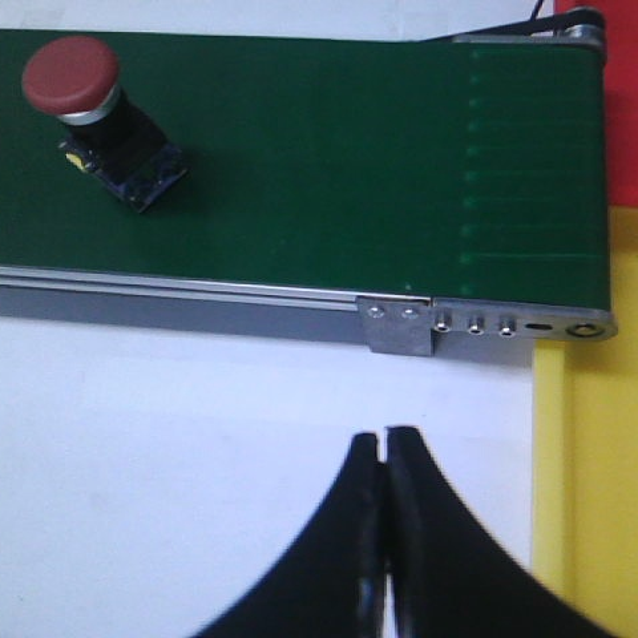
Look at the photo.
the red button z distance from camera - 255 mm
the red button grasp width - 36 mm
